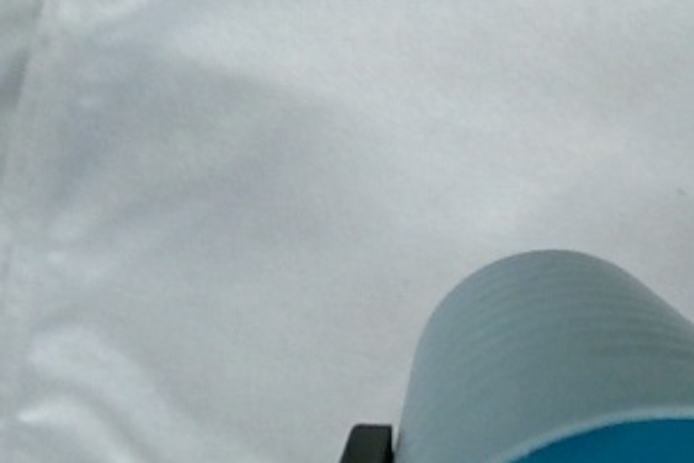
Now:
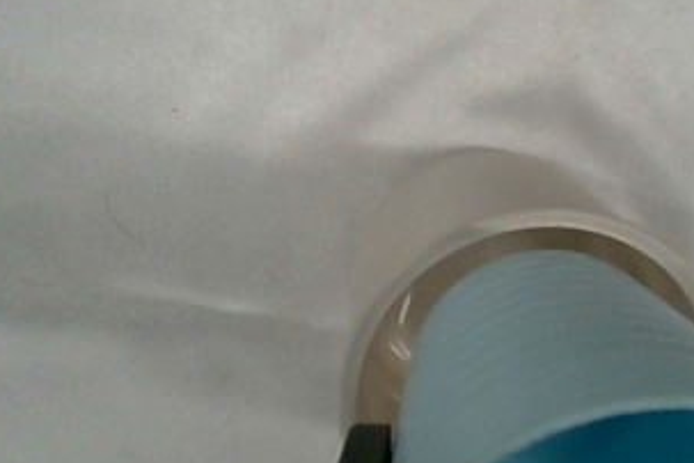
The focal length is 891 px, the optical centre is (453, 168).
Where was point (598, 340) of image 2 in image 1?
moved
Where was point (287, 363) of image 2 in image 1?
out of view
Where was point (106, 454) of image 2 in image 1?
out of view
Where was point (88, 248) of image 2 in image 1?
out of view
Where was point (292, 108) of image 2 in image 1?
out of view
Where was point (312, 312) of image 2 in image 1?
out of view
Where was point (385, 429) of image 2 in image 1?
on the gripper
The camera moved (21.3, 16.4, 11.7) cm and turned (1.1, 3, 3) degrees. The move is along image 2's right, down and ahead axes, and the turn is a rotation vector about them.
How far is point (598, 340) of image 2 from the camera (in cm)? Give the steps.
In image 1: it moved, so can't triangulate
Depth by eye ≈ 13.9 cm
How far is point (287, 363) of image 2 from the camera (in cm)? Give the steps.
In image 1: out of view, so can't triangulate
Depth by eye ≈ 28.9 cm
